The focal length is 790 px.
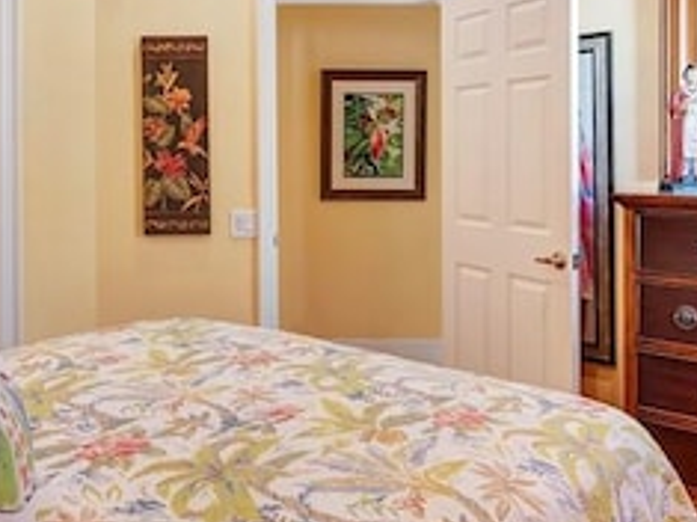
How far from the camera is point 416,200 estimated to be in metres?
4.71

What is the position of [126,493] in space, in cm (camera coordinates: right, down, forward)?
(-36, 36, 127)

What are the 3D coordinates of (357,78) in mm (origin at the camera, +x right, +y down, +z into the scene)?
(36, -1094, 4557)

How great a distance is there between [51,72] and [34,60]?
90 mm

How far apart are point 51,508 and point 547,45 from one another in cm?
234

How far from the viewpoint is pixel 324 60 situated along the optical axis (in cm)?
456

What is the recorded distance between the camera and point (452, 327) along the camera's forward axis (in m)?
3.50

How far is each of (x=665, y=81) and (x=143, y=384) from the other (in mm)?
2247

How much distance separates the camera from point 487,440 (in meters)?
1.50

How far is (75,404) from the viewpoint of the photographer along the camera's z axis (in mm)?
1663

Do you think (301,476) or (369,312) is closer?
(301,476)

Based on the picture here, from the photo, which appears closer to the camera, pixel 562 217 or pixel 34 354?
pixel 34 354

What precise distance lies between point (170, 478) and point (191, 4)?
2505 mm

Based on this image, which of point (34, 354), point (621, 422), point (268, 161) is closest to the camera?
point (621, 422)

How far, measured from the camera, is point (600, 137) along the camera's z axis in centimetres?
317

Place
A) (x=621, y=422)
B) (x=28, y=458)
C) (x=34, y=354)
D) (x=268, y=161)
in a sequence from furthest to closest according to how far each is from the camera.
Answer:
(x=268, y=161)
(x=34, y=354)
(x=621, y=422)
(x=28, y=458)

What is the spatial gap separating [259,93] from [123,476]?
2315 mm

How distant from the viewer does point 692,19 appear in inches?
114

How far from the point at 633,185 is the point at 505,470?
6.78 feet

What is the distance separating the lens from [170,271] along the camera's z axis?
3462 millimetres

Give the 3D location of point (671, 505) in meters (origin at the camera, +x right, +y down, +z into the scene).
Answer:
(0.62, 0.47, 1.69)

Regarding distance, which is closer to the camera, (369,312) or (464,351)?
(464,351)

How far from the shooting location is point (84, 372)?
1874 millimetres
